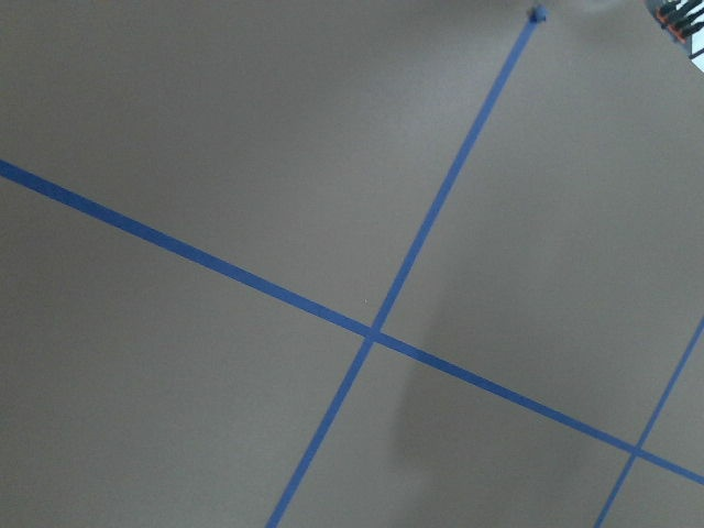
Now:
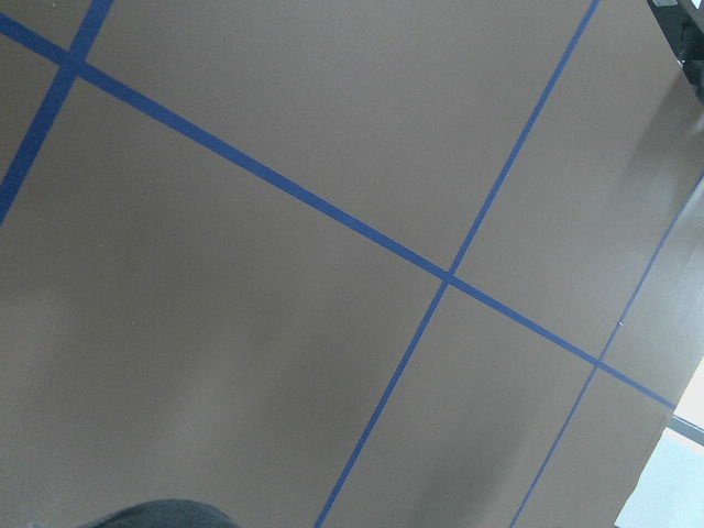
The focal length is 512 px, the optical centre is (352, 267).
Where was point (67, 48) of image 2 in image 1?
[371, 327]
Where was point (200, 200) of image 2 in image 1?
[445, 414]
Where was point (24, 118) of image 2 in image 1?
[343, 375]
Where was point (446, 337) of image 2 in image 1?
[636, 506]
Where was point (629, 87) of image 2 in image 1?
out of view
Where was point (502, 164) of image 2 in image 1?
[684, 351]
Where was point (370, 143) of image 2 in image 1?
[570, 353]
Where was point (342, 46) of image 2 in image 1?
[550, 287]
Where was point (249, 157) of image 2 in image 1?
[480, 378]
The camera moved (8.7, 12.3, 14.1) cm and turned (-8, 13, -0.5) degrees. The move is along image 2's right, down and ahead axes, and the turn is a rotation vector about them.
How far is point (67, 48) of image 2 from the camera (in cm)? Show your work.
Match in image 1: (371, 327)
Lens distortion: small
Corrected for the turn = (371, 327) rotated by (8, -13, 0.5) degrees = (253, 255)
Shift in y = 255 − 48 = 207 px
Pixels from centre = 255 − 267 = -12 px
Depth = (focal length × move down − pixels from centre × move ahead) / shift = (512 × 12.3 − (-12) × 14.1) / 207 = (6297.6 − (-169.2)) / 207 = 6466.8 / 207 = 31.2 cm
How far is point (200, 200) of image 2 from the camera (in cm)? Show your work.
Match in image 1: (445, 414)
Lens distortion: small
Corrected for the turn = (445, 414) rotated by (8, -13, 0.5) degrees = (326, 338)
Shift in y = 338 − 200 = 138 px
Pixels from centre = 338 − 267 = 71 px
Depth = (focal length × move down − pixels from centre × move ahead) / shift = (512 × 12.3 − 71 × 14.1) / 138 = (6297.6 − 1001.1) / 138 = 5296.5 / 138 = 38.4 cm
